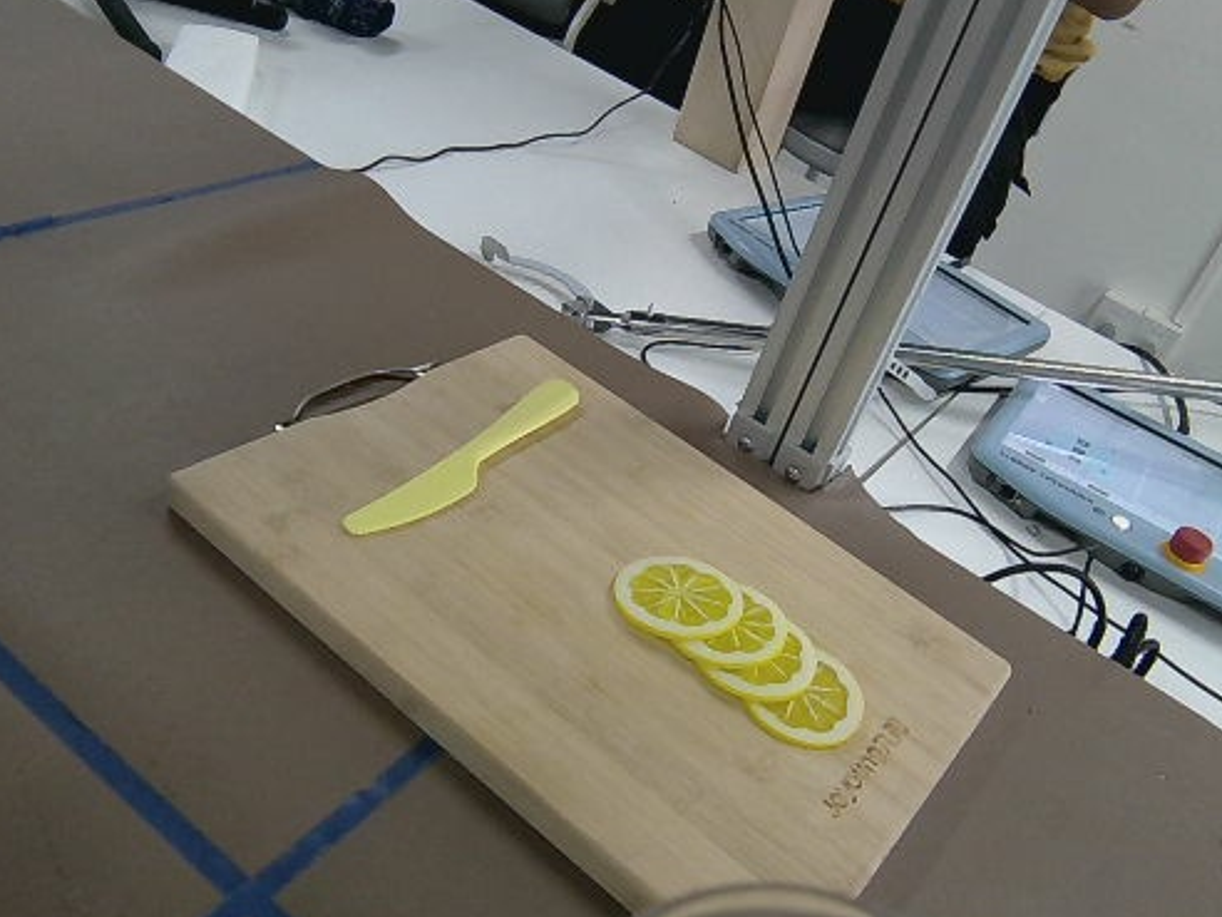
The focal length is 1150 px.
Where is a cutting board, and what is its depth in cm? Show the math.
Position in the image: (475, 612)
Opposite edges: (302, 422), (895, 840)
Span in pixels = sqrt((895 - 302)^2 + (840 - 422)^2) = 726 px
True span: about 32.8 cm
Distance = focal length * true span / span in pixels = 1150 * 32.8 / 726 = 52.0 cm
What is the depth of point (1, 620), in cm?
43.9
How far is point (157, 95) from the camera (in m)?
0.824
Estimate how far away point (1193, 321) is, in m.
2.354
